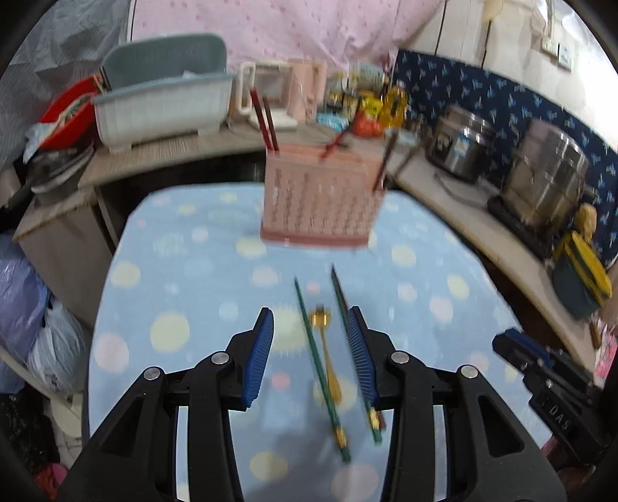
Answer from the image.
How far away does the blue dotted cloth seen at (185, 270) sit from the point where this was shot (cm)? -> 30 cm
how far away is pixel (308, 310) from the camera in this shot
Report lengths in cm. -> 29 cm
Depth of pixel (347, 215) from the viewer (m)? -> 0.35 m
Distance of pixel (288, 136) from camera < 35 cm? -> no
